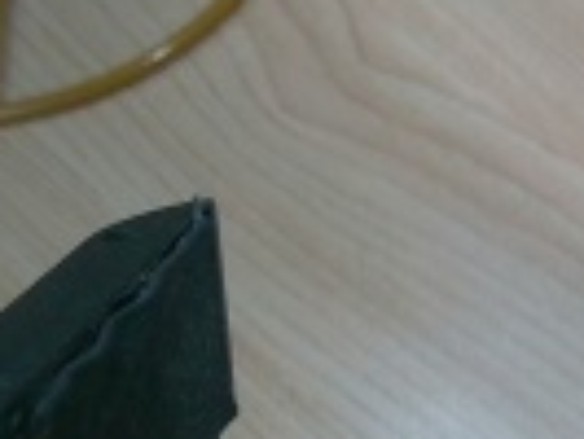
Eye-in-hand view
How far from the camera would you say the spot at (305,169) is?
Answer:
Looks like 24.0 cm.
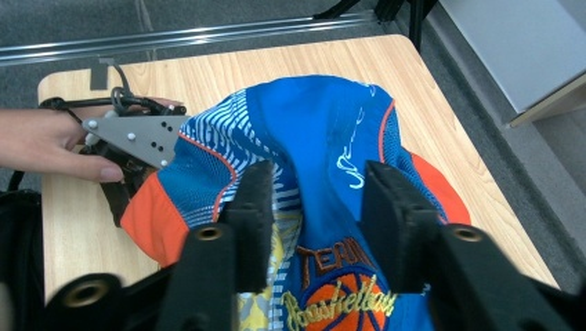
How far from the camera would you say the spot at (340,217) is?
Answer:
Looks like 9.1 cm.
